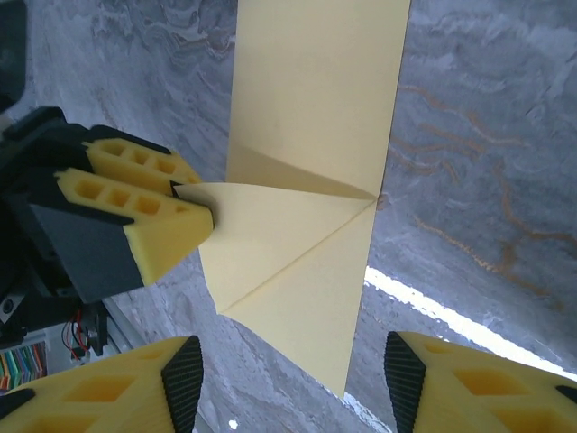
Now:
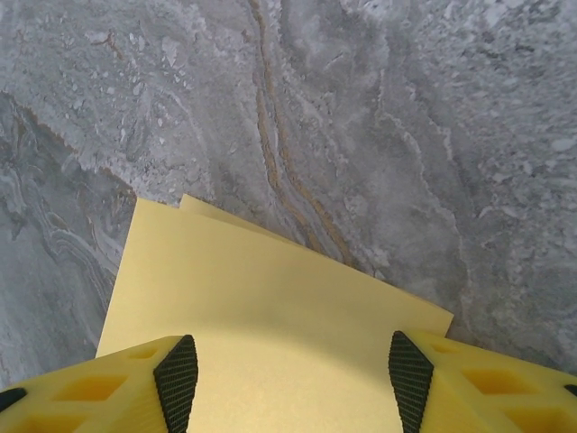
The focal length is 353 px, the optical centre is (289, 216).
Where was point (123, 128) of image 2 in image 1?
out of view
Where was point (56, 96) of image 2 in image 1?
out of view
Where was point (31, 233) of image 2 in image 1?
[136, 42]
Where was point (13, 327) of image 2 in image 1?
[131, 116]
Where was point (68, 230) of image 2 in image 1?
[153, 23]
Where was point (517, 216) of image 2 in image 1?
out of view
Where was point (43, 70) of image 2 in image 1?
out of view
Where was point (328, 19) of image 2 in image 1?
out of view
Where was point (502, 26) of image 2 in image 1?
out of view
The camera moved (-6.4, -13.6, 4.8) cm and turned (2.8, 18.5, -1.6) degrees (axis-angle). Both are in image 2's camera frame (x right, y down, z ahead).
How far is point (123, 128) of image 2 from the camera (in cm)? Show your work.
Match in image 1: out of view, so can't triangulate
Depth: about 14.1 cm
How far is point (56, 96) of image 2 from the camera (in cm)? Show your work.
Match in image 1: out of view, so can't triangulate
Depth: about 16.1 cm
